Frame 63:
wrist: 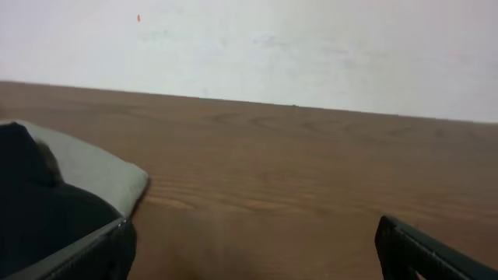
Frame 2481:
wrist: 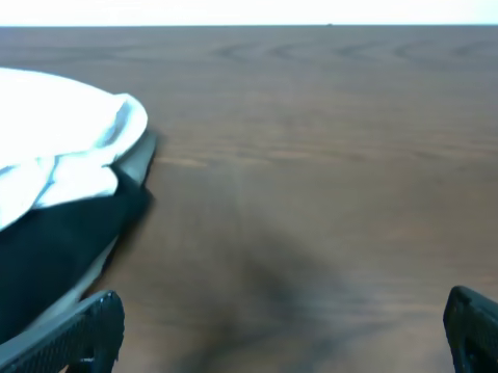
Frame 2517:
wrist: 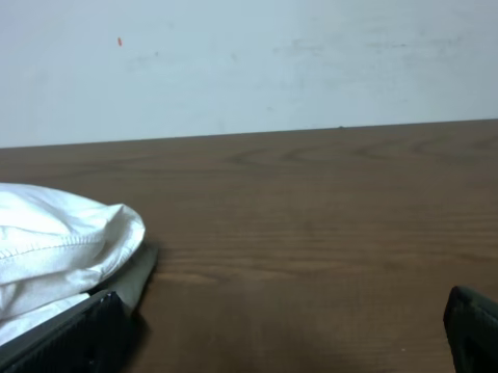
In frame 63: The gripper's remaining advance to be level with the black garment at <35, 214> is 0.071 meters.
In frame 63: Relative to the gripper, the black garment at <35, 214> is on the left.
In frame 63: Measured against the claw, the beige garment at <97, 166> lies left.
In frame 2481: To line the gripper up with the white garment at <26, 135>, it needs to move 0.186 meters to the left.
